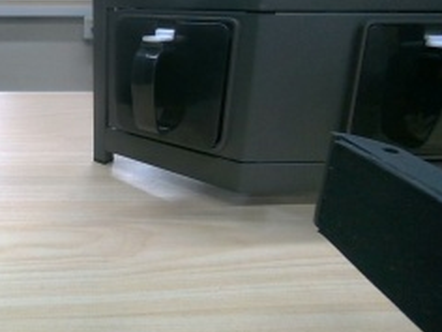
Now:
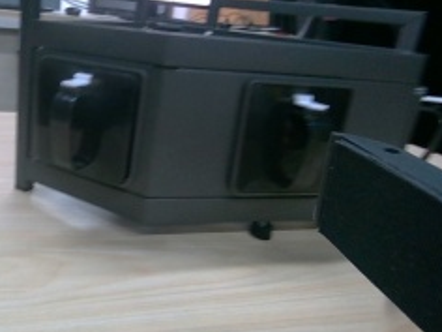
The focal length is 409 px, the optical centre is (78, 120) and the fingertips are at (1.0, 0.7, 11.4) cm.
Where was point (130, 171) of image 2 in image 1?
[222, 134]
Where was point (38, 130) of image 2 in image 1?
[117, 96]
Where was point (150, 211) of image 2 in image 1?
[247, 177]
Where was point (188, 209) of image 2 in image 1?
[289, 175]
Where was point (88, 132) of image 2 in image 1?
[173, 93]
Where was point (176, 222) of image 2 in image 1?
[277, 190]
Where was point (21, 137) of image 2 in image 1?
[98, 108]
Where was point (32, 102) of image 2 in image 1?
[109, 66]
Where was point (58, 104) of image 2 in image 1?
[140, 62]
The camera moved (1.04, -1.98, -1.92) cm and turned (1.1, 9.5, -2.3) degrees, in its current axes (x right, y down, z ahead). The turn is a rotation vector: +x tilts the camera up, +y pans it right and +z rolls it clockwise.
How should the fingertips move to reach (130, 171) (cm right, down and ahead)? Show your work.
Match in image 1: (222, 134)
Lens distortion: small
Without the rotation = (222, 134) rotated by (-1.1, -9.5, 2.3) degrees = (149, 145)
Parallax in y = 145 − 171 = -26 px
Pixels from centre = 145 − 120 = 25 px
Depth = (focal length × move down − pixels from centre × move ahead) ÷ parallax = (409 × (-1.98) − 25 × (-1.92)) ÷ (-26) = (-809.82 − (-48)) ÷ (-26) = -761.82 ÷ (-26) = 29.3 cm
Right of the camera = (x − centre x) × depth ÷ focal length = (130 − 78) × 29.3 ÷ 409 = 3.7 cm
Down from the camera = (y − centre y) × depth ÷ focal length = (171 − 120) × 29.3 ÷ 409 = 3.7 cm
From the fingertips = (right, down, depth) − fingertips = (3.7, 3.7, 29.3) − (1.0, 0.7, 11.4) = (2.7, 3.0, 17.9) cm
If I closed now, would that point be between the fingertips? no
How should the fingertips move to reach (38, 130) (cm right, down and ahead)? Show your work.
Match in image 1: (117, 96)
Lens distortion: small
Without the rotation = (117, 96) rotated by (-1.1, -9.5, 2.3) degrees = (50, 104)
Parallax in y = 104 − 130 = -26 px
Pixels from centre = 104 − 120 = -16 px
Depth = (focal length × move down − pixels from centre × move ahead) ÷ parallax = (409 × (-1.98) − (-16) × (-1.92)) ÷ (-26) = (-809.82 − 30.72) ÷ (-26) = -840.54 ÷ (-26) = 32.3 cm
Right of the camera = (x − centre x) × depth ÷ focal length = (38 − 78) × 32.3 ÷ 409 = -3.2 cm
Down from the camera = (y − centre y) × depth ÷ focal length = (130 − 120) × 32.3 ÷ 409 = 0.8 cm
From the fingertips = (right, down, depth) − fingertips = (-3.2, 0.8, 32.3) − (1.0, 0.7, 11.4) = (-4.2, 0.1, 20.9) cm
If I closed now, would that point be between the fingertips? no
